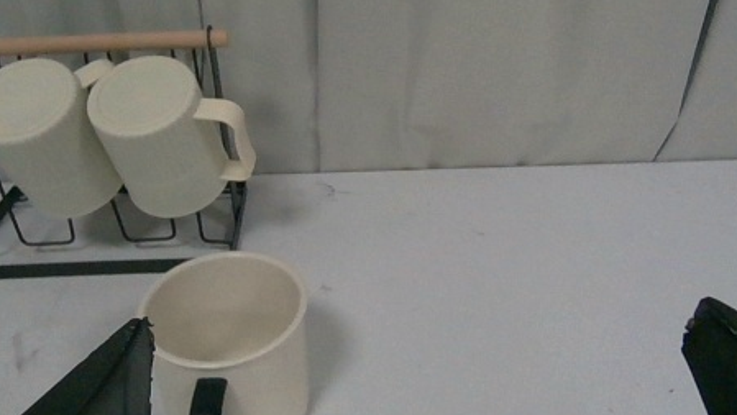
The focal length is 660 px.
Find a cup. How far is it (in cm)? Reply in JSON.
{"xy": [225, 314], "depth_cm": 41.9}
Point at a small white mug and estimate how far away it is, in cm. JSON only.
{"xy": [28, 117], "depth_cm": 42.2}
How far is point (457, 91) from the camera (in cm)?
59.6
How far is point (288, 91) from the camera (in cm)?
58.6
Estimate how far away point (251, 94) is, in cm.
58.5
